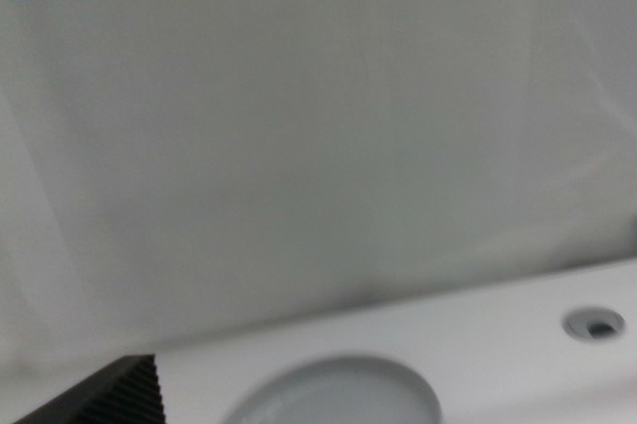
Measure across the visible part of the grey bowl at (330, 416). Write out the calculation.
Real size ≈ 17.6 cm
Edges: (235, 412), (439, 412)
Size in pixels = 439 - 235 = 204 px
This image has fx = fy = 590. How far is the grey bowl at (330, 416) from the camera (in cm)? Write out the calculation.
Distance from the camera = focal length * real size / size in pixels = 590 * 17.6 / 204 = 50.9 cm
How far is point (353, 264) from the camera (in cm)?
65.0
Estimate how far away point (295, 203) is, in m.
0.613
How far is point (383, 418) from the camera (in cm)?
48.2
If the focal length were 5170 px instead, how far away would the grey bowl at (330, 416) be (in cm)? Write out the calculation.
Distance from the camera = focal length * real size / size in pixels = 5170 * 17.6 / 204 = 446.0 cm
